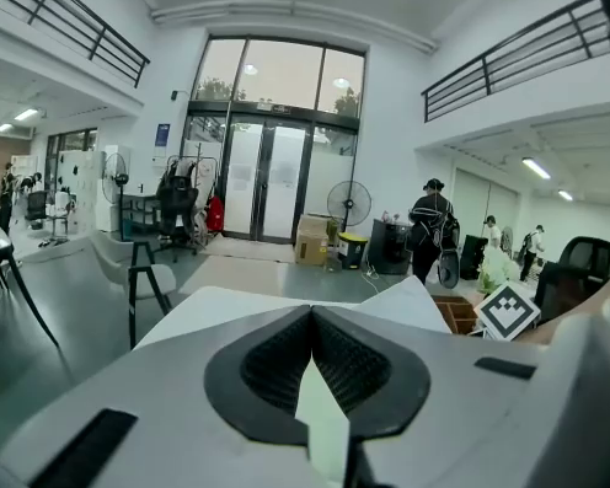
How far is pixel <352, 97> from me, looking through this camera?
Answer: The depth is 9.7 feet.
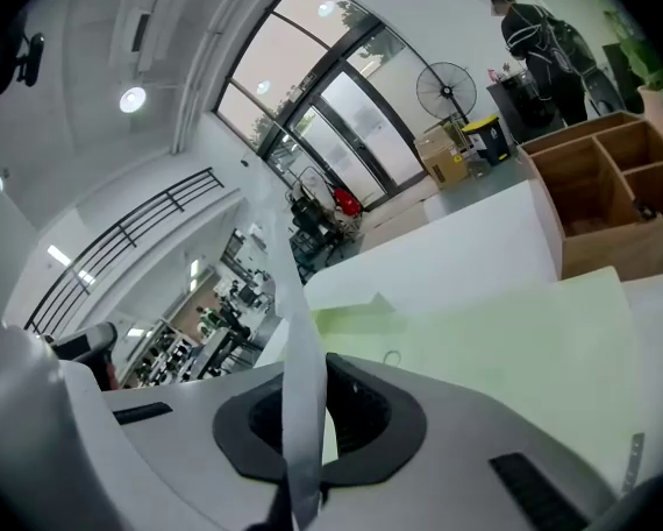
How far is pixel <444, 193> from me, looking through this camera?
Answer: The depth is 6.3 feet.
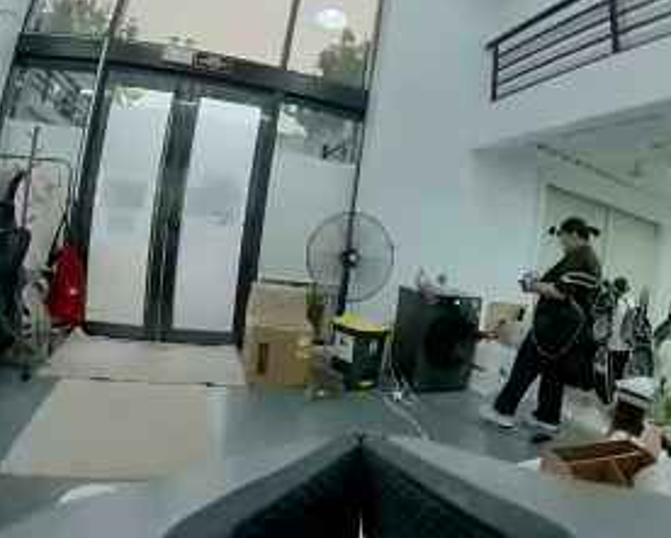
How far is pixel <122, 91> from me, looking through this camera?
Answer: The depth is 9.3 feet.
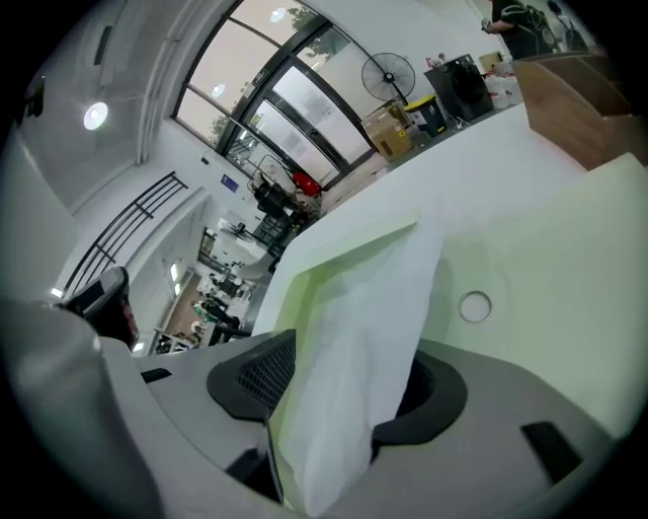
How far is pixel <276, 142> from me, looking through this camera?
Answer: The depth is 8.4 feet.
